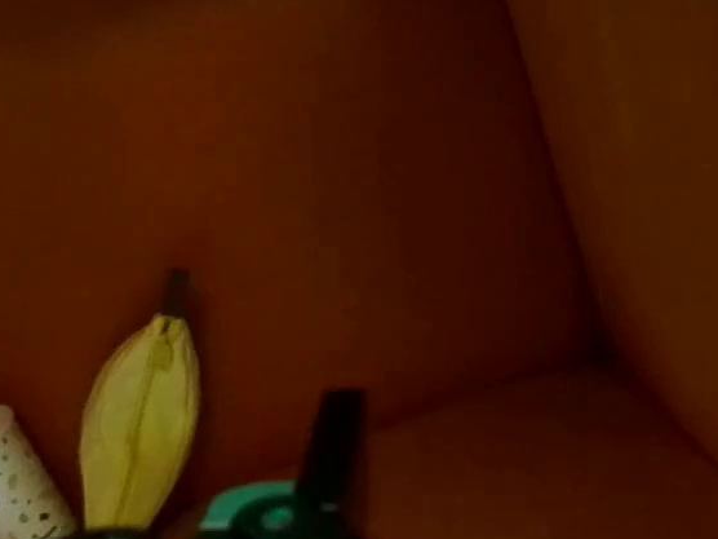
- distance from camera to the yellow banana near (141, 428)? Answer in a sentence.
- The yellow banana near (141, 428) sits about 30.3 inches away.
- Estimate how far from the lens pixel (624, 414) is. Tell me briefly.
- Maybe 29.1 inches.
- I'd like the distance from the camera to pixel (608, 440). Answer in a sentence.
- It's about 28.2 inches away.
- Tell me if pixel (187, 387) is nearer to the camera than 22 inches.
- no
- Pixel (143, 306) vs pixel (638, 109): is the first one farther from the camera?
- yes
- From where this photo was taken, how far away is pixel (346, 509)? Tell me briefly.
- Close to 5.2 inches.
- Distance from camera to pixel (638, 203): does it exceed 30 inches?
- no
